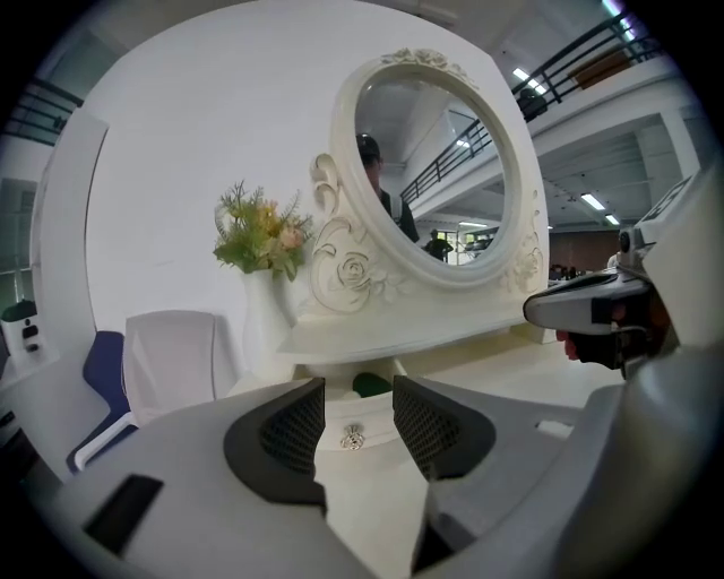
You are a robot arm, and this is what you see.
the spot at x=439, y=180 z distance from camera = 363.4 cm
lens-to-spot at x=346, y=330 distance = 28.2 cm
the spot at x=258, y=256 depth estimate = 24.4 cm
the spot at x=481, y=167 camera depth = 241.5 cm
